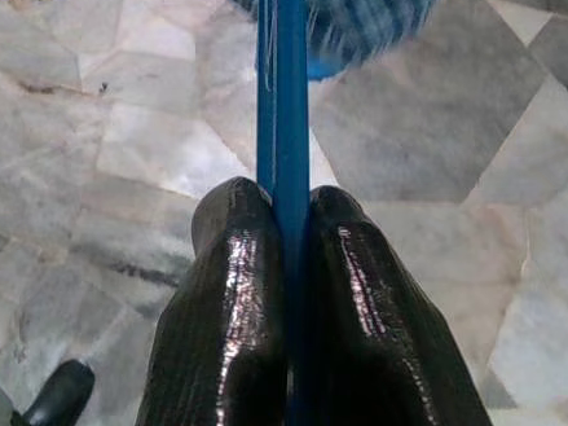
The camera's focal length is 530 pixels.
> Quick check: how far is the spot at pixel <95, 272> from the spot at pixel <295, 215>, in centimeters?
~80.9 cm
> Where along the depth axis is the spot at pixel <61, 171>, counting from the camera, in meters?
~0.895 m
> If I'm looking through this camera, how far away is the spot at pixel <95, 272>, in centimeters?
~82.5 cm
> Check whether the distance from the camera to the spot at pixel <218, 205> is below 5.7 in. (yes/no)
yes
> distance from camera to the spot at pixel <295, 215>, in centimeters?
~8.1 cm
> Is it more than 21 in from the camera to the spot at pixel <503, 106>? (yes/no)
yes
